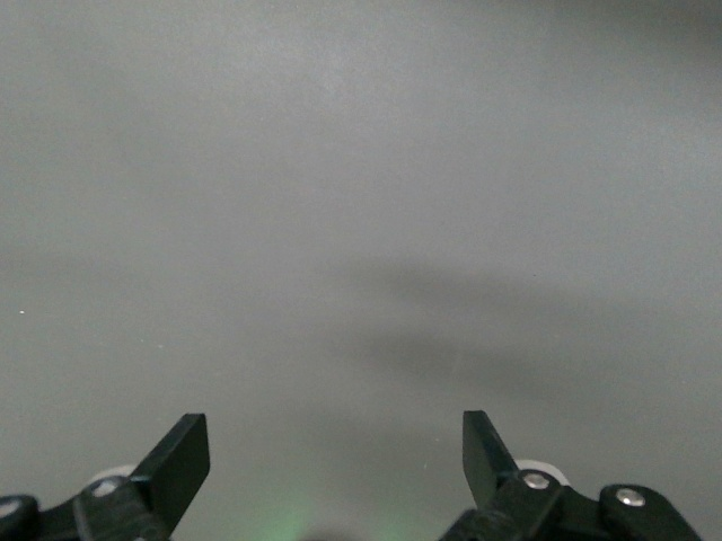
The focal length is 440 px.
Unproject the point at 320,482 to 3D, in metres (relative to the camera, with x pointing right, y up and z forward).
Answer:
(-0.061, -0.292, 0.612)

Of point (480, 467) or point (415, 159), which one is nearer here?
point (480, 467)

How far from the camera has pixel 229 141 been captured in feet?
1.61

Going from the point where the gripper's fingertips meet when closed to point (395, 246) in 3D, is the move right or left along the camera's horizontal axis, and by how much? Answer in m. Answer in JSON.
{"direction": "right", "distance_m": 0.046}

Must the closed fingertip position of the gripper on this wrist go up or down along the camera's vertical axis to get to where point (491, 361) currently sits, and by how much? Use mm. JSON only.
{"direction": "down", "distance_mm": 45}

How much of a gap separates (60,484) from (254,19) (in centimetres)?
69.1

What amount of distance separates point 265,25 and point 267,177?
0.514 ft

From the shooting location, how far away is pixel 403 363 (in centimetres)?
55.3

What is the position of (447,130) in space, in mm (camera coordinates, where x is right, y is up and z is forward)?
(90, 157, 472)

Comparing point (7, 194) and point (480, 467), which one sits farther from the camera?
point (7, 194)

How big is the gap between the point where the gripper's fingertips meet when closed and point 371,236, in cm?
36.3

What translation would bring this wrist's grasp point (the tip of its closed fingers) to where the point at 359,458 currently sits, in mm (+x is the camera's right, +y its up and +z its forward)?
(3, -188, 432)

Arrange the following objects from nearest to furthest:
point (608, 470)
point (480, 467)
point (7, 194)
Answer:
point (480, 467) → point (7, 194) → point (608, 470)

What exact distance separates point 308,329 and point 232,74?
0.998ft

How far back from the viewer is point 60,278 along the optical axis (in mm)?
548

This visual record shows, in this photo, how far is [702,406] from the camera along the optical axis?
0.55 meters

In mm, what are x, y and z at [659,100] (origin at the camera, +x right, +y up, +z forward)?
(308, 182, 452)

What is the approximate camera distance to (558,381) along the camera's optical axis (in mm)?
547

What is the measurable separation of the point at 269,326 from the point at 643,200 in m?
0.46

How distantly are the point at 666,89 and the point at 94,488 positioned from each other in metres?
0.57

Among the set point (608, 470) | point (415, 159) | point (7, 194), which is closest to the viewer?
point (415, 159)

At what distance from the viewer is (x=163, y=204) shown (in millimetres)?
514

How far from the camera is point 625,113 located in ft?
1.50

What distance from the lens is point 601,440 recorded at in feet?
1.86

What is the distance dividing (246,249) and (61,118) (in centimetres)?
25.3

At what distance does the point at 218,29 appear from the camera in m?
0.46
